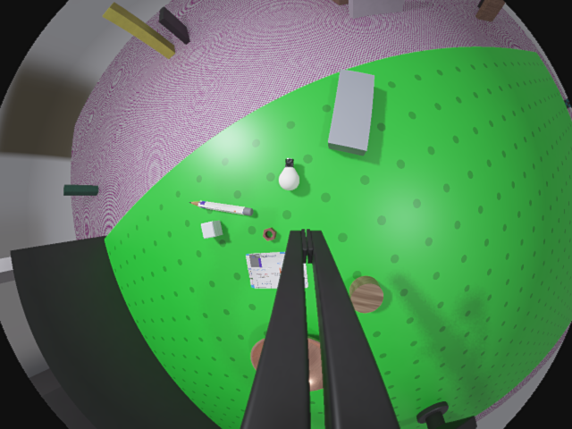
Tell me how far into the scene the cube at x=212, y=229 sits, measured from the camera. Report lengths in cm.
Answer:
About 25.5 centimeters.
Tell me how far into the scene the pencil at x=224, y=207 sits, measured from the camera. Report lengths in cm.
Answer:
About 26.1 centimeters.
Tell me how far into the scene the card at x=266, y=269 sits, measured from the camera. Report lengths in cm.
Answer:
About 26.1 centimeters.
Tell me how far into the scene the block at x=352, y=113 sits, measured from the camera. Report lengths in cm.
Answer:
About 19.7 centimeters.
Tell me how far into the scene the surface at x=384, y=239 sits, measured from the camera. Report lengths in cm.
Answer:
About 22.0 centimeters.
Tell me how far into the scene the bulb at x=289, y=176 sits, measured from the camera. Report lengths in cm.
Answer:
About 22.1 centimeters.
